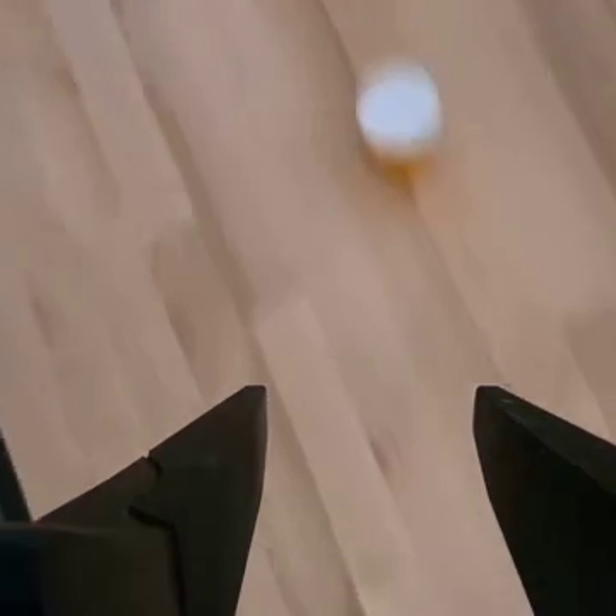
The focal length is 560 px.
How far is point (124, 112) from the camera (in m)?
0.398
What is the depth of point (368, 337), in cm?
36.1
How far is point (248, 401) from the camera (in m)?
0.097
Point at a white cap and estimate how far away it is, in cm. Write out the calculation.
Position in the image: (399, 112)
Endpoints: (356, 112), (440, 112)
Apparent size = 440 - 356 = 84 px
Real size ≈ 4.5 cm
Distance from the camera = focal length · real size / apparent size = 560 · 4.5 / 84 = 30.0 cm
